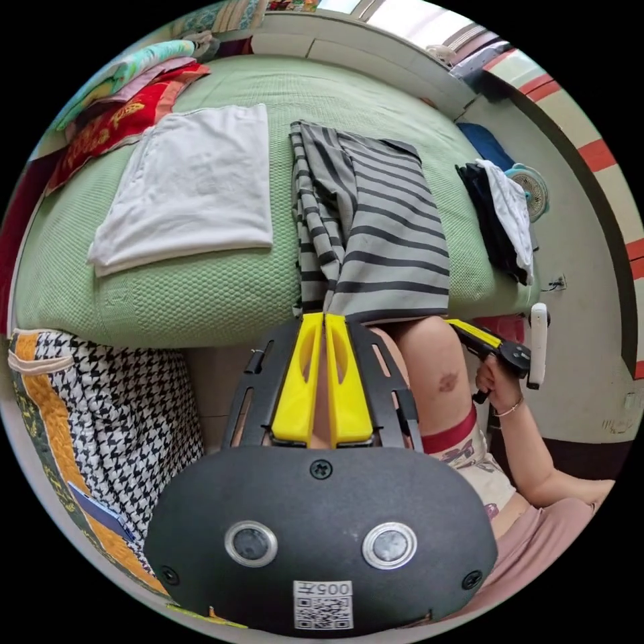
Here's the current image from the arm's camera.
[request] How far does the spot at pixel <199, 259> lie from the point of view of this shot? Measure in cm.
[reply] 20.5 cm
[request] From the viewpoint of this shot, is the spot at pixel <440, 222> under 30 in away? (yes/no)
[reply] Yes
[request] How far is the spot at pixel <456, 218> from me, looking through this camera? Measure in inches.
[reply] 14.5 in
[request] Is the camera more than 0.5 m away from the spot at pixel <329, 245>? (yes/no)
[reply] No
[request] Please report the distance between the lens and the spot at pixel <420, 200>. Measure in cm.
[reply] 29.1 cm
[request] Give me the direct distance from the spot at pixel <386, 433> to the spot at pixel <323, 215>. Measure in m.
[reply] 0.262 m
